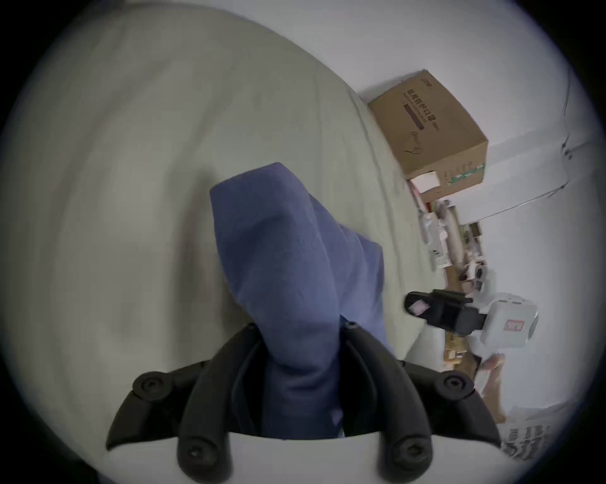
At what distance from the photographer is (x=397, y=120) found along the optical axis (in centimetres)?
74.9

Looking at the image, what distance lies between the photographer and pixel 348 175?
28.3 cm

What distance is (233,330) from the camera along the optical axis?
107 mm

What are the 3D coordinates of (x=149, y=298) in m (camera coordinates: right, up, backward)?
(-0.092, -0.033, -0.078)

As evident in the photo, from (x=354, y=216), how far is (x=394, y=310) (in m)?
0.177

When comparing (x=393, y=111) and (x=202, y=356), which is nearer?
(x=202, y=356)

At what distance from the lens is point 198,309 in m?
0.097

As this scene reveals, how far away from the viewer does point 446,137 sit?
1.860 feet

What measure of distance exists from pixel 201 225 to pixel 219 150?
7.4 cm

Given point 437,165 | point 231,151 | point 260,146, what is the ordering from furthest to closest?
point 437,165, point 260,146, point 231,151

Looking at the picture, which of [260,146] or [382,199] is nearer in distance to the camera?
[260,146]

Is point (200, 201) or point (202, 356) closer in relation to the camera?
point (202, 356)

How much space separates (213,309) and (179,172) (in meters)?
0.102

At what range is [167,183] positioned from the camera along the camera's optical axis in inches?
3.93

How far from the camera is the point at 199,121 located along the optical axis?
125mm

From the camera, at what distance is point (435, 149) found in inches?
24.44

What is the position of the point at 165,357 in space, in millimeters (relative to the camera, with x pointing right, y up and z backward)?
(-83, -69, -73)

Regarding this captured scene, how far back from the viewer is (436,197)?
962 millimetres

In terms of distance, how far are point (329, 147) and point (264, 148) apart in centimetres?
14.2

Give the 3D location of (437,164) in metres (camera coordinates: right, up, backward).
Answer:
(0.630, 0.367, -0.639)

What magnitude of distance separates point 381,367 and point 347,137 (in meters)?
0.418

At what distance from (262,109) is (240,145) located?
0.287ft

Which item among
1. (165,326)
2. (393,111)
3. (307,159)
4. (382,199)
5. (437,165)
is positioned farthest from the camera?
(393,111)
